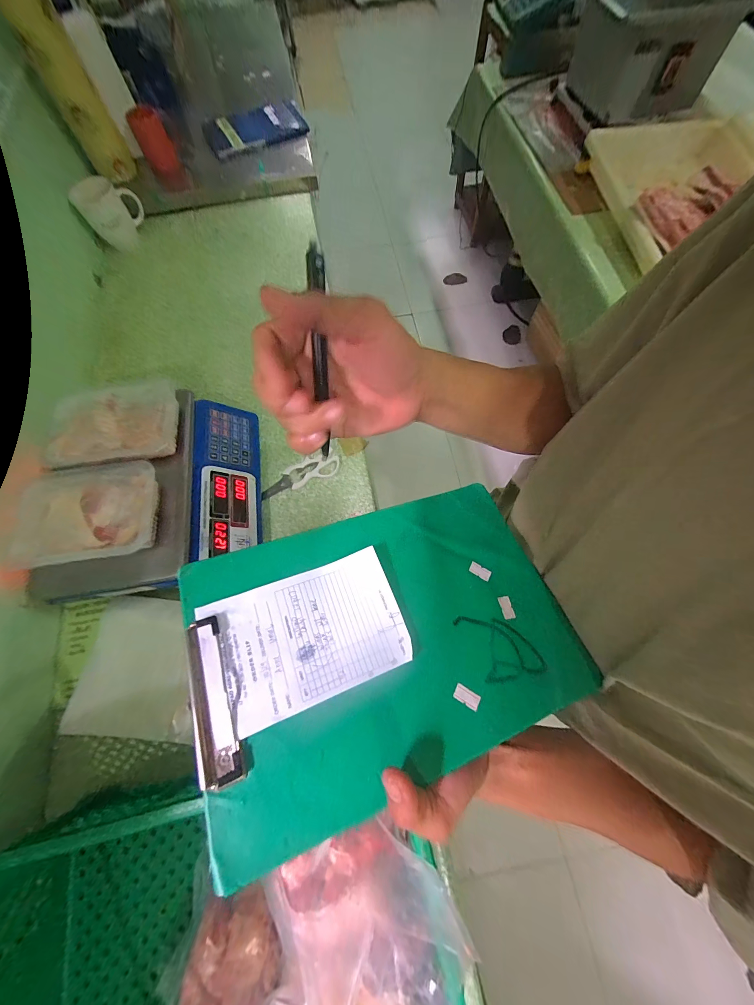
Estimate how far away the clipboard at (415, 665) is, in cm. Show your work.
Endpoints: (211, 877), (596, 665)
Actual span ≈ 39.7 cm
Span in pixels = sqrt((596 - 211)^2 + (877 - 665)^2) = 440 px
Focal length ≈ 330 px
Depth = focal length * actual span / span in pixels = 330 * 39.7 / 440 = 29.8 cm
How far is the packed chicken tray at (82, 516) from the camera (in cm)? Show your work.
Endpoints: (13, 526), (158, 506)
Actual span ≈ 20.8 cm
Span in pixels = sqrt((158 - 13)^2 + (526 - 506)^2) = 146 px
Depth = focal length * actual span / span in pixels = 330 * 20.8 / 146 = 47.0 cm
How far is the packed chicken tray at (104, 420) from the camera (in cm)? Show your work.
Endpoints: (49, 431), (179, 418)
Actual span ≈ 20.8 cm
Span in pixels = sqrt((179 - 49)^2 + (431 - 418)^2) = 131 px
Depth = focal length * actual span / span in pixels = 330 * 20.8 / 131 = 52.4 cm
